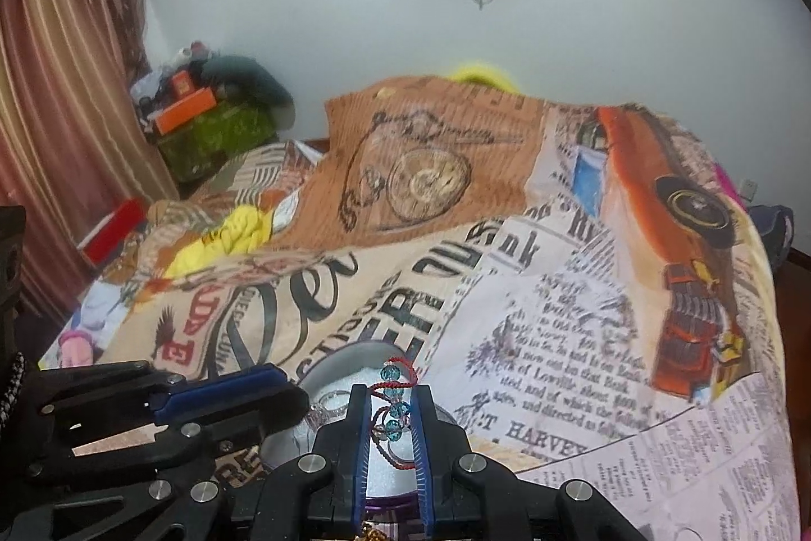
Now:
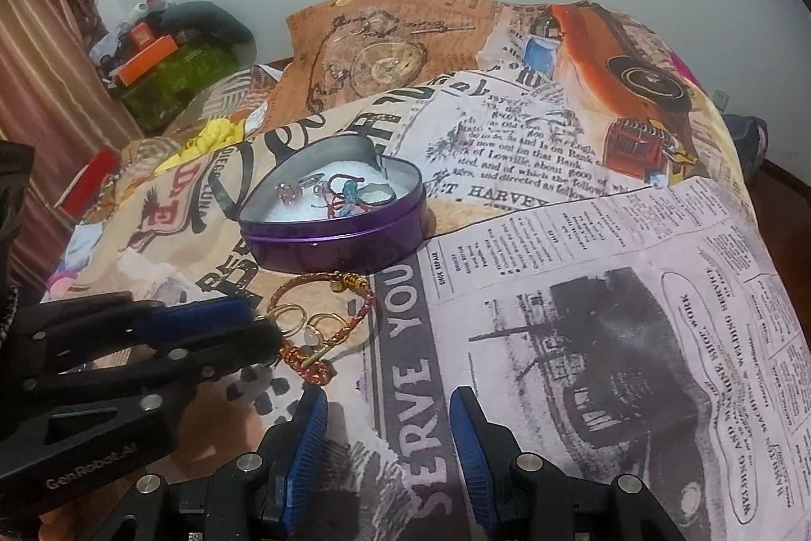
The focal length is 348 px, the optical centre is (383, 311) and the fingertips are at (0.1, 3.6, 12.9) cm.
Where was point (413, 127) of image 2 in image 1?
[455, 318]
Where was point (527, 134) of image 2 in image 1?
[579, 344]
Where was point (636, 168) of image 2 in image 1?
[682, 382]
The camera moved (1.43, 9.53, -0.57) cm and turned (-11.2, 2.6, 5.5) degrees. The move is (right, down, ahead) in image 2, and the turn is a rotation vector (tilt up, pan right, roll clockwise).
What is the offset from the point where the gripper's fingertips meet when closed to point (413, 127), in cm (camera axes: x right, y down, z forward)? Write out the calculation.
Same point in image 1: (455, 318)
Lens distortion: too large to triangulate
Estimated depth: about 23.8 cm
Right of the camera: about 2.2 cm
Down from the camera: about -14.0 cm
From the fingertips = (right, down, depth) - fingertips = (2.2, -14.0, 23.8) - (0.1, 3.6, 12.9) = (2.1, -17.6, 10.9) cm
Would the fingertips close on that exact spot? no
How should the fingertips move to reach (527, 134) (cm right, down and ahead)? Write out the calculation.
Same point in image 1: (579, 344)
Lens distortion: too large to triangulate
Estimated depth: about 20.9 cm
Right of the camera: about 10.2 cm
Down from the camera: about -12.6 cm
From the fingertips = (right, down, depth) - fingertips = (10.2, -12.6, 20.9) - (0.1, 3.6, 12.9) = (10.1, -16.2, 8.0) cm
Would the fingertips close on that exact spot? no
